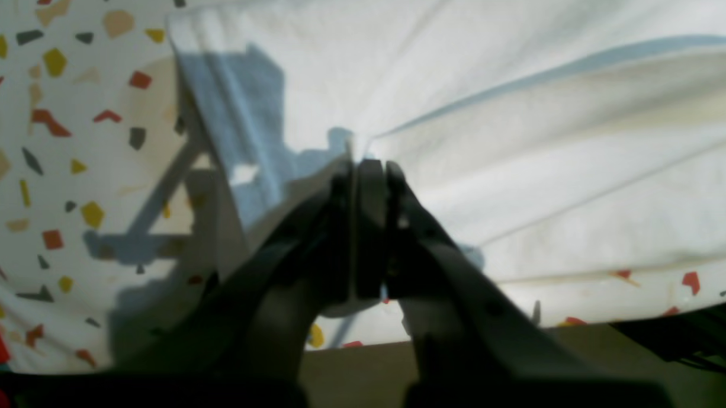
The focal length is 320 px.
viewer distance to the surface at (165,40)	140 mm.
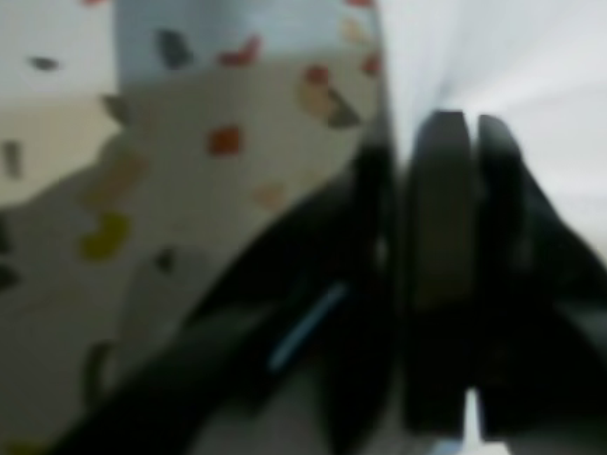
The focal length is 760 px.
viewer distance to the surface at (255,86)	192 mm.
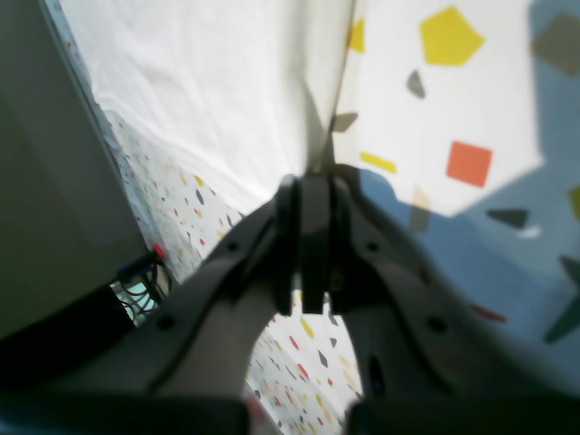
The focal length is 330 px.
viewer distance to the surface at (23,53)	538 mm.
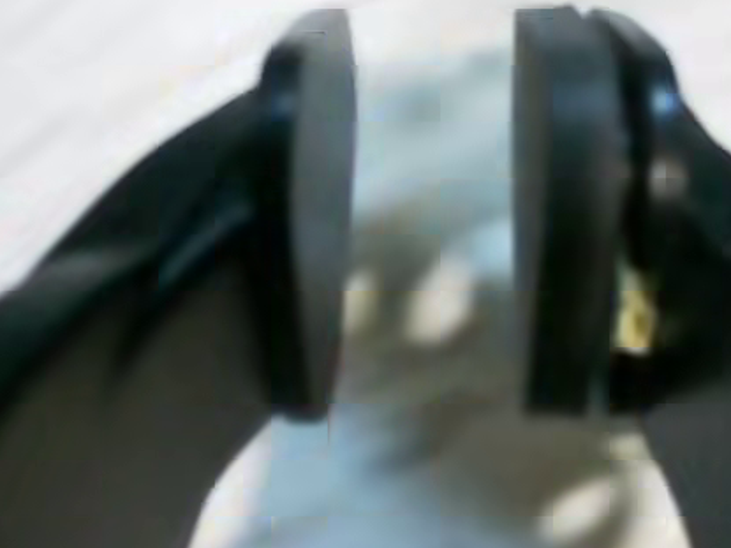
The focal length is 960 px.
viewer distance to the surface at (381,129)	222 mm.
